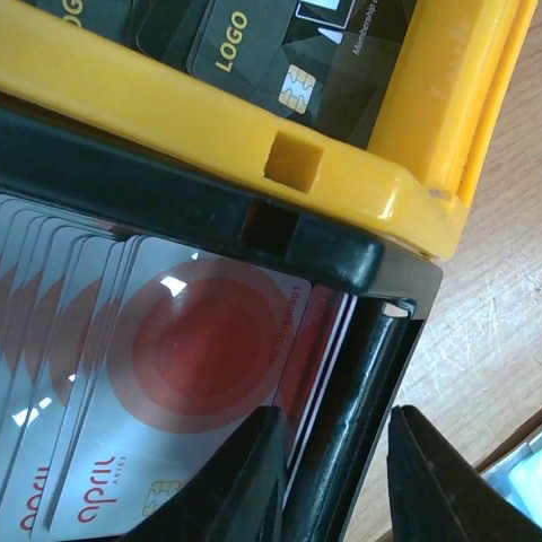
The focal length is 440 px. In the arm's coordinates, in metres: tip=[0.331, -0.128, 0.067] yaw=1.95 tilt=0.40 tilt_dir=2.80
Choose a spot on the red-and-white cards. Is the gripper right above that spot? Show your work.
Red-and-white cards: pixel (184, 374)
Spot straight below the gripper: (326, 420)
Offset right in the picture ≈ -0.033 m
Offset up in the picture ≈ 0.008 m
Picture right, in the arm's axes = (cos(yaw), sin(yaw)) = (cos(1.95), sin(1.95)) = (-0.370, 0.929)
Picture up, in the arm's axes = (-sin(yaw), cos(yaw)) = (-0.929, -0.370)
Move = offset right * picture right + offset up * picture up = -0.033 * (-0.370, 0.929) + 0.008 * (-0.929, -0.370) = (0.005, -0.034) m
Goal = tip + move = (0.331, -0.128) + (0.005, -0.034) = (0.336, -0.162) m
Distance to move = sqrt(0.005^2 + (-0.034)^2) = 0.034 m
Lined up (within 0.02 m)? 0.034 >= 0.02, so no
